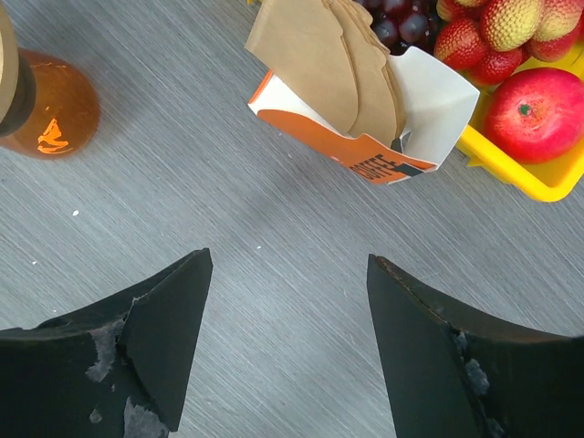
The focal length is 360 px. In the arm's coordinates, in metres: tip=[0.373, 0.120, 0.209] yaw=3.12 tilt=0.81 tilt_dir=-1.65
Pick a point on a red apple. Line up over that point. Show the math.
Red apple: at (534, 105)
Where the gripper would land: (277, 225)
Offset right in the picture ≈ 0.196 m
Offset up in the picture ≈ 0.099 m
Picture right, in the arm's axes = (cos(yaw), sin(yaw)) = (cos(3.12), sin(3.12)) = (-1.000, 0.022)
Picture up, in the arm's axes = (-sin(yaw), cos(yaw)) = (-0.022, -1.000)
Move = offset right × picture right + offset up × picture up = 0.196 × (-1.000, 0.022) + 0.099 × (-0.022, -1.000) = (-0.198, -0.095) m
New position = tip + move = (0.373, 0.120) + (-0.198, -0.095) = (0.175, 0.025) m
Distance to move = √((-0.198)² + (-0.095)²) = 0.220 m
Already lined up (within 0.02 m)? 0.220 ≥ 0.02, so no
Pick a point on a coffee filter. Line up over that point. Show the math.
Coffee filter: at (328, 64)
Where the gripper would land: (277, 225)
Offset right in the picture ≈ 0.033 m
Offset up in the picture ≈ 0.119 m
Picture right, in the arm's axes = (cos(yaw), sin(yaw)) = (cos(3.12), sin(3.12)) = (-1.000, 0.022)
Picture up, in the arm's axes = (-sin(yaw), cos(yaw)) = (-0.022, -1.000)
Move = offset right × picture right + offset up × picture up = 0.033 × (-1.000, 0.022) + 0.119 × (-0.022, -1.000) = (-0.036, -0.118) m
New position = tip + move = (0.373, 0.120) + (-0.036, -0.118) = (0.337, 0.002) m
Distance to move = √((-0.036)² + (-0.118)²) = 0.123 m
Already lined up (within 0.02 m)? 0.123 ≥ 0.02, so no
